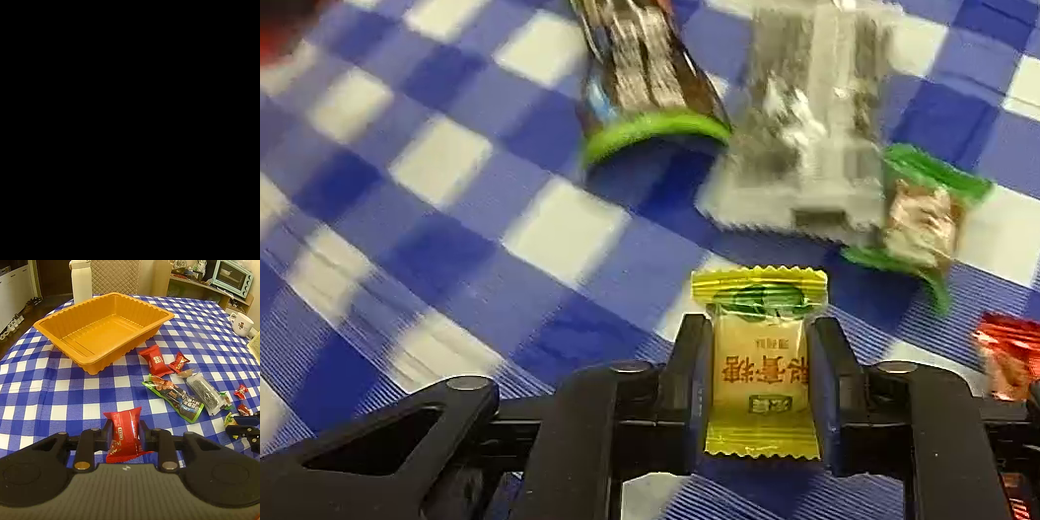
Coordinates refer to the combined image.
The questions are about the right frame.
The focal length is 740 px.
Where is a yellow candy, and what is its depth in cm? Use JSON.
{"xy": [758, 363], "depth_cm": 13.7}
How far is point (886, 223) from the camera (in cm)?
18.2
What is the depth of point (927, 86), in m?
0.23
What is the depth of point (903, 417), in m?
0.09
